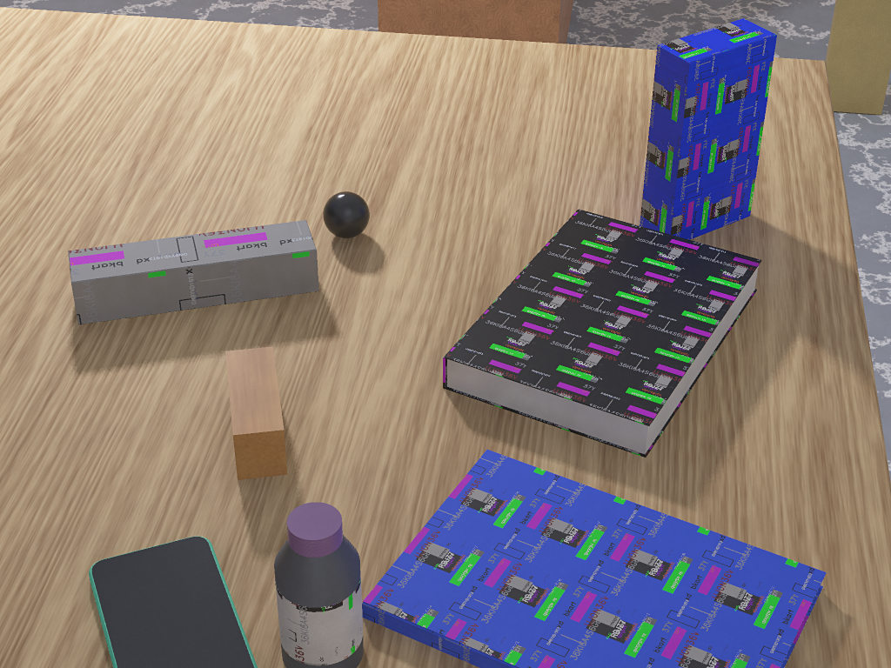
The surface at (475, 464) appears at a camera distance of 98.1 cm.
The depth of the block at (256, 413) is 98.1 cm.
The 3D distance between the book at (586, 582) and the ball at (346, 215) comes to 42.8 cm.
Measured point to point, the box at (706, 129) and the block at (256, 413) are 43.9 cm apart.
Of the box at (706, 129) and the book at (586, 582), the one in front from the camera's view is the book.
The depth of the ball at (346, 215) is 120.3 cm.
